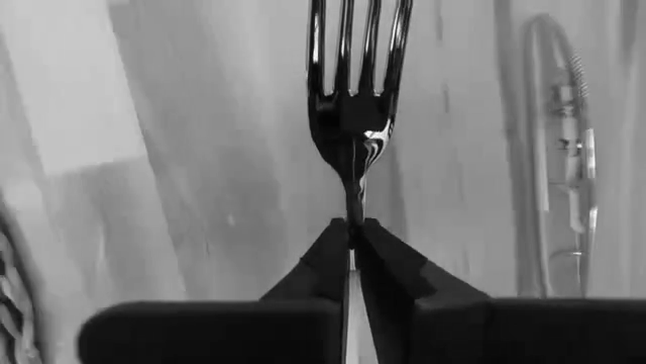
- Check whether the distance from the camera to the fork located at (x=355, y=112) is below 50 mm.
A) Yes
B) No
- B
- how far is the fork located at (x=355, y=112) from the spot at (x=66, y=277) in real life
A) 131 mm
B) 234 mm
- A
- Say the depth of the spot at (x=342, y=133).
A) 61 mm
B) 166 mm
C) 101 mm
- C
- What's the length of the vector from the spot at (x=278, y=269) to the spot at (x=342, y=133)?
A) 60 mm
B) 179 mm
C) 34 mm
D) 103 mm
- A
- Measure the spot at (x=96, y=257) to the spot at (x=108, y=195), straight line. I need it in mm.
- 26 mm
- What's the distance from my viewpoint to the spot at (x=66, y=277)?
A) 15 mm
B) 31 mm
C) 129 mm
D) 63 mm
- C
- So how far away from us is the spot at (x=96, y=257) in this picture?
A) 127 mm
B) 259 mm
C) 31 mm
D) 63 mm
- A
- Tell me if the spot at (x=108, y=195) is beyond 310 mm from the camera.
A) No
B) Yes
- A
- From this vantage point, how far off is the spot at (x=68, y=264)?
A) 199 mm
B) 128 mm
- B
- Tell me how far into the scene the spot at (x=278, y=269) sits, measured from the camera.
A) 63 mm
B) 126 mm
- B
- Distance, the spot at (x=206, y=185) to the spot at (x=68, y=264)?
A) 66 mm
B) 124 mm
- A
